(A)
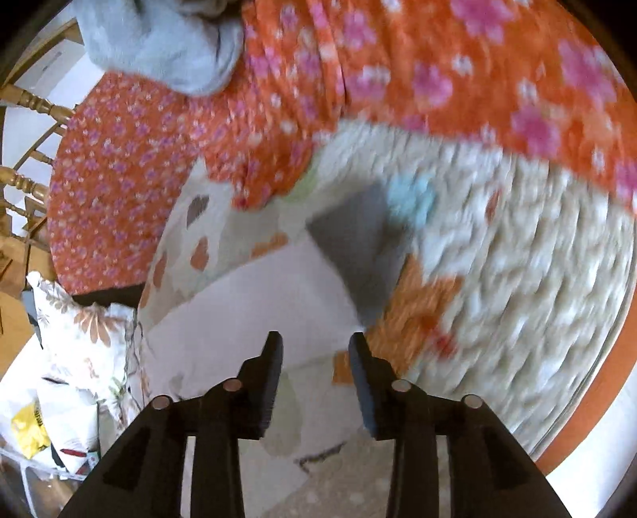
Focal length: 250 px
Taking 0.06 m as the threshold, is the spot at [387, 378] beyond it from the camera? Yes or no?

Yes

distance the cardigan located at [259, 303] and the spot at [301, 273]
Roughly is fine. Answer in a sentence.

Taking depth into account, the cardigan located at [259, 303] and the spot at [301, 273] are 0.06 m apart.

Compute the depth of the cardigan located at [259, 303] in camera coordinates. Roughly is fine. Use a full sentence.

The distance from the camera to the cardigan located at [259, 303] comes out to 0.25 m.

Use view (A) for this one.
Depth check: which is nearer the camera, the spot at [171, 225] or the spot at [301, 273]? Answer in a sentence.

The nearer to the camera, of the spot at [171, 225] and the spot at [301, 273], is the spot at [301, 273].

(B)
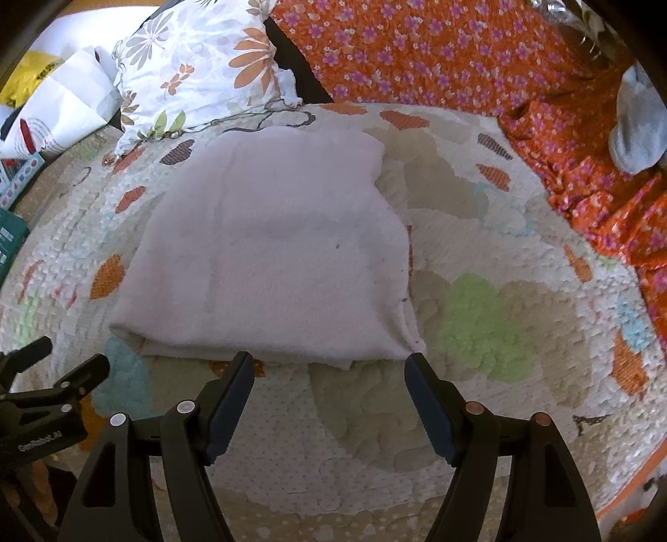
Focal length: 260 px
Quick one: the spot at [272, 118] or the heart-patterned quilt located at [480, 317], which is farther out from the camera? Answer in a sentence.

Looking at the heart-patterned quilt located at [480, 317] and the spot at [272, 118], the one further back is the spot at [272, 118].

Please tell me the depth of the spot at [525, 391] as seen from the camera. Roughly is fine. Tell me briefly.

The spot at [525, 391] sits 0.13 m from the camera.

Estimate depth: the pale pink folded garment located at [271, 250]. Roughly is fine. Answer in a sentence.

The picture puts the pale pink folded garment located at [271, 250] at a depth of 0.16 m.

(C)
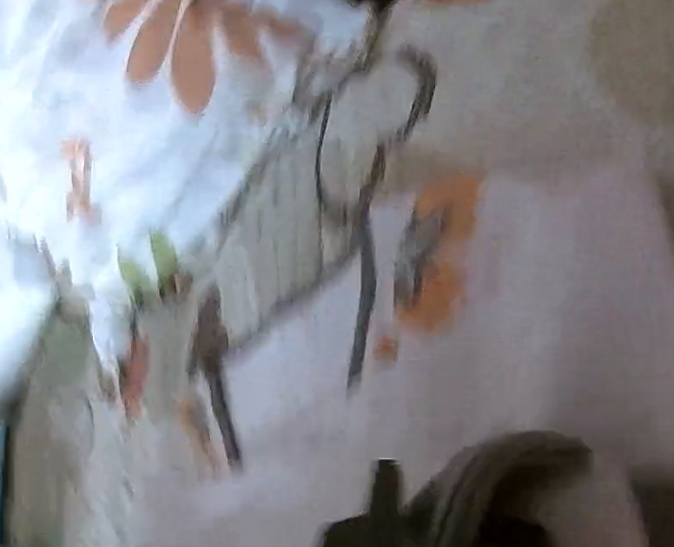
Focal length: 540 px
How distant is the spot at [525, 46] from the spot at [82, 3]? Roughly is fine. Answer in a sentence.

The distance from the spot at [82, 3] to the spot at [525, 46] is 0.29 m.

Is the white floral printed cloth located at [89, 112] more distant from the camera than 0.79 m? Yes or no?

No

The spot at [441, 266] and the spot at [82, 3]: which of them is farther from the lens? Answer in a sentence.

Checking the spot at [441, 266] against the spot at [82, 3], the farther from the camera turns out to be the spot at [82, 3].

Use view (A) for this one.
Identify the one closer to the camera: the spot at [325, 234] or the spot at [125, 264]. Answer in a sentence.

Depth-wise, of the spot at [325, 234] and the spot at [125, 264], the nearer is the spot at [325, 234].

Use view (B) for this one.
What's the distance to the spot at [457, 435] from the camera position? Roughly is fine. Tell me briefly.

The spot at [457, 435] is at a depth of 0.06 m.

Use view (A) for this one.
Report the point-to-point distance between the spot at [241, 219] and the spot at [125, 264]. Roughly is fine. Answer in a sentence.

As the crow flies, the spot at [241, 219] to the spot at [125, 264] is 0.47 m.

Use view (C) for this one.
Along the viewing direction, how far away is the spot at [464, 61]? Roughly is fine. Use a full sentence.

The distance from the camera to the spot at [464, 61] comes out to 0.24 m.

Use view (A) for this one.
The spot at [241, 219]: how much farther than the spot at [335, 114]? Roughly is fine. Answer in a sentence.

Measured from the camera, the spot at [241, 219] sits behind the spot at [335, 114] by 0.11 m.

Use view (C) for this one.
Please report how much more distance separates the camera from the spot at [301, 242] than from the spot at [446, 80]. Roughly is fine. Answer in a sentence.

Along the optical axis, the spot at [301, 242] lies beyond the spot at [446, 80] by 0.06 m.

